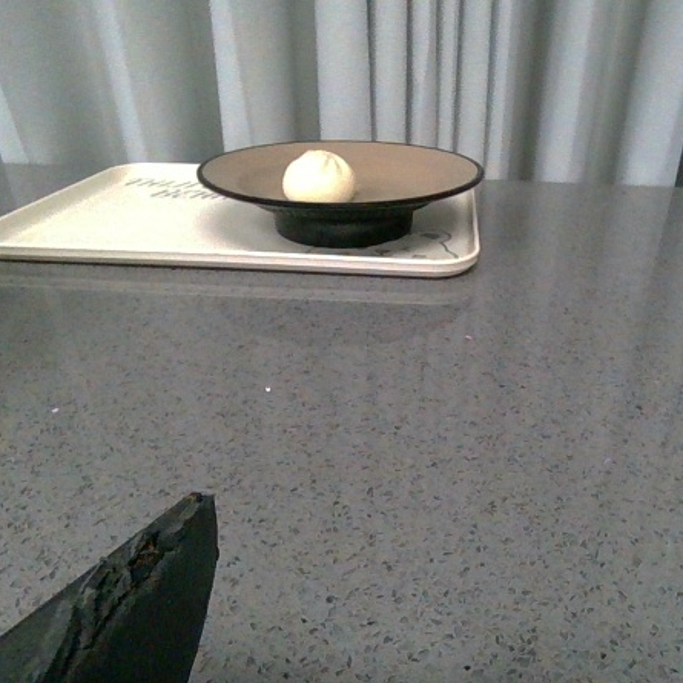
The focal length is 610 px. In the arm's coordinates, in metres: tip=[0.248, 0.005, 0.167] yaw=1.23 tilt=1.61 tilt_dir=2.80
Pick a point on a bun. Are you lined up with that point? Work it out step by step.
Bun: pixel (320, 175)
Going straight down, the gripper lands: below the image
Gap right in the image ≈ -0.071 m
Gap up in the image ≈ 0.398 m
Image right, in the arm's axes = (cos(yaw), sin(yaw)) = (cos(1.23), sin(1.23)) = (0.334, 0.942)
Image up, in the arm's axes = (-sin(yaw), cos(yaw)) = (-0.942, 0.334)
Move = gap right * image right + gap up * image up = -0.071 * (0.334, 0.942) + 0.398 * (-0.942, 0.334) = (-0.399, 0.066) m
Target = tip + move = (0.248, 0.005) + (-0.399, 0.066) = (-0.151, 0.071) m
Length of the move = sqrt((-0.399)^2 + 0.066^2) = 0.404 m
Lined up (within 0.02 m)? 0.404 >= 0.02, so no
